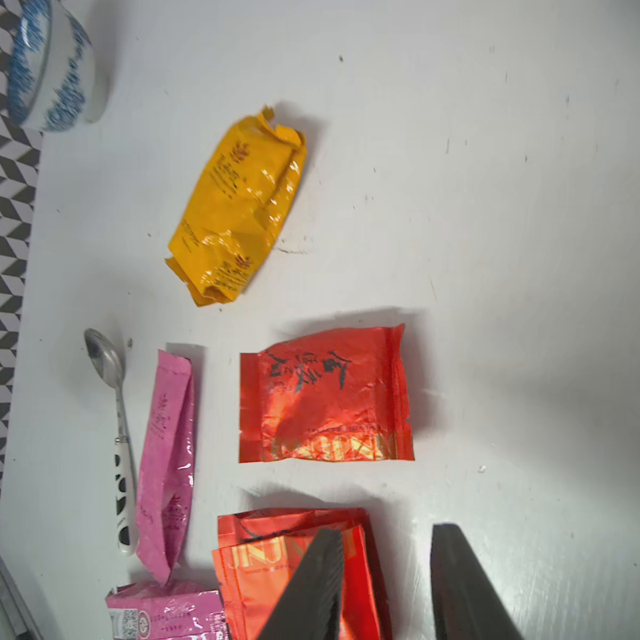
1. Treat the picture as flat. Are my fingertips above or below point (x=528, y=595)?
The fingertips appear above point (x=528, y=595) in the picture.
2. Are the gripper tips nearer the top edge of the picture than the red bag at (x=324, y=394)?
No.
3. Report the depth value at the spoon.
About 31.6 cm.
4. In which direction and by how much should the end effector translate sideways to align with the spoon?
Looks like 22.2 cm left.
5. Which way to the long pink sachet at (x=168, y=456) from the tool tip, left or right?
Should be left.
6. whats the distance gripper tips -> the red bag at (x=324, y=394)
I'd put it at 7.5 cm.
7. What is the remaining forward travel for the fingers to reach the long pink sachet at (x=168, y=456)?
11.7 cm.
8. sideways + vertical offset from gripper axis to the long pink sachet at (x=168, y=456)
It's 12.7 cm left and 9.2 cm down.
